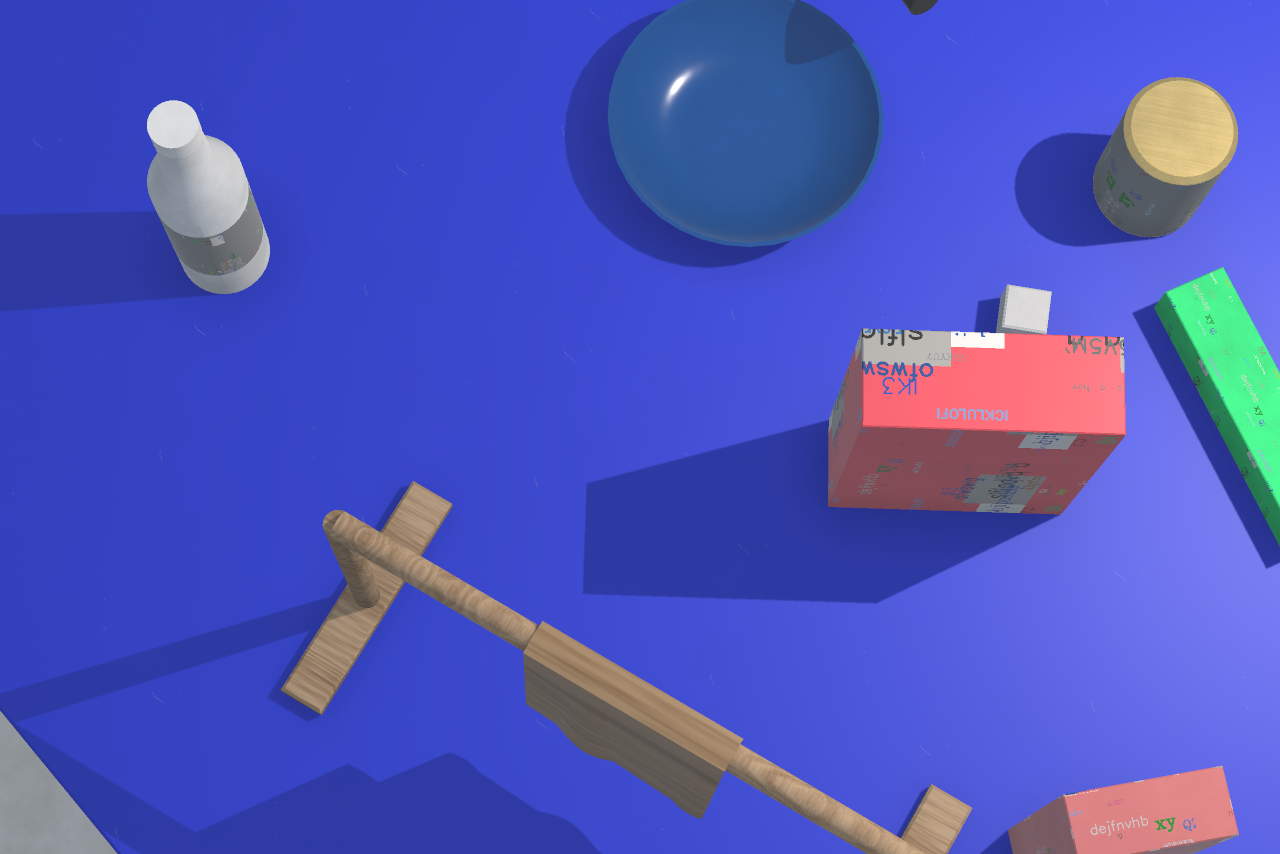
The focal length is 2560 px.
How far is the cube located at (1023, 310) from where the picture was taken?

5.5 ft

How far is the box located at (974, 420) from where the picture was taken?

4.9 ft

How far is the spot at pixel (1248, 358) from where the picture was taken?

5.5 ft

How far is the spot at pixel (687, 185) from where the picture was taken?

5.7 ft

